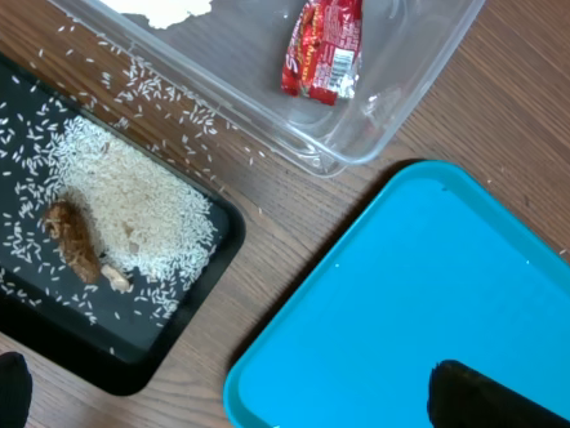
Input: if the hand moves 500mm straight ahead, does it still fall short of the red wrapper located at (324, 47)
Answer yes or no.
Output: No
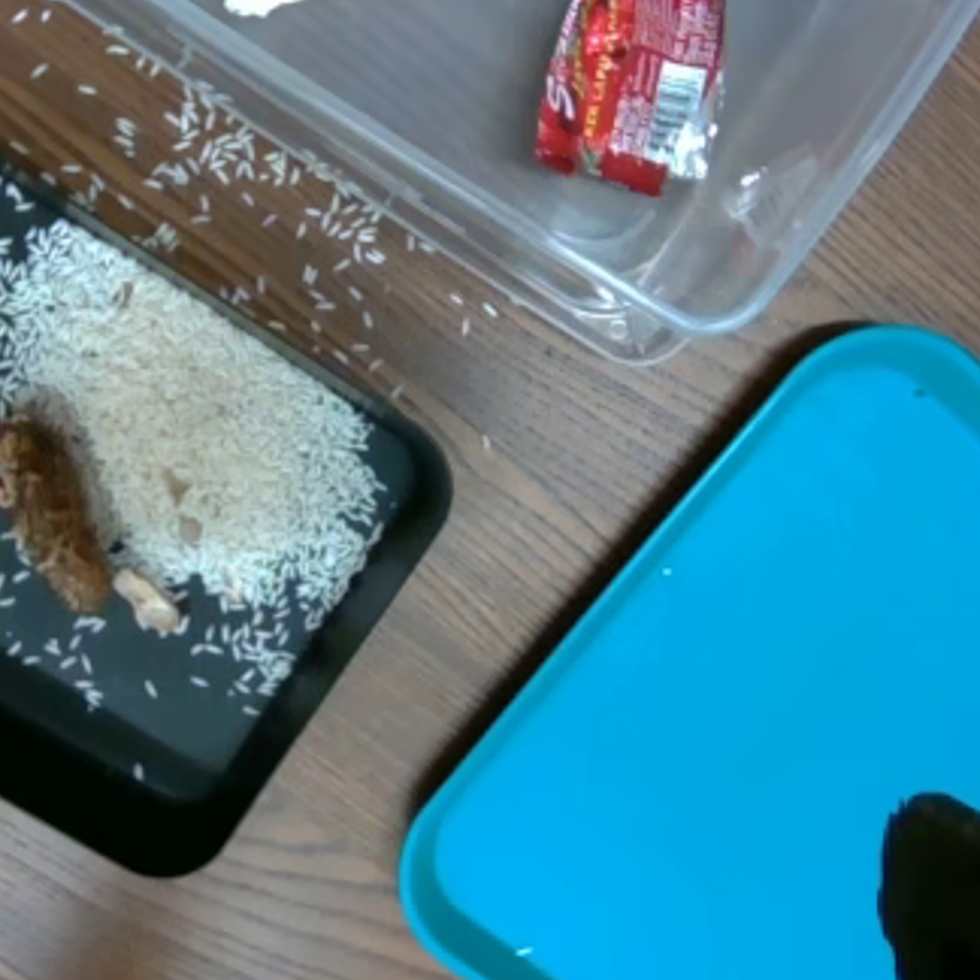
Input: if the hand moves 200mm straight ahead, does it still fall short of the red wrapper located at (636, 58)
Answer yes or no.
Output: Yes
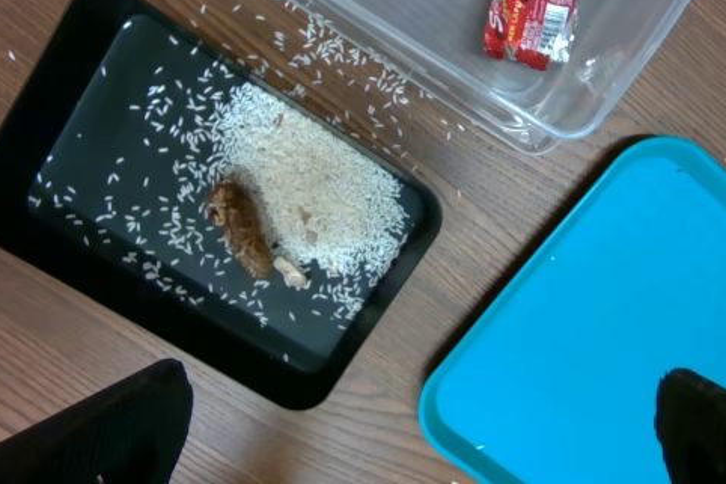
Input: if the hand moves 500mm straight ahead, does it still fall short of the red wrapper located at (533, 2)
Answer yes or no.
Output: No
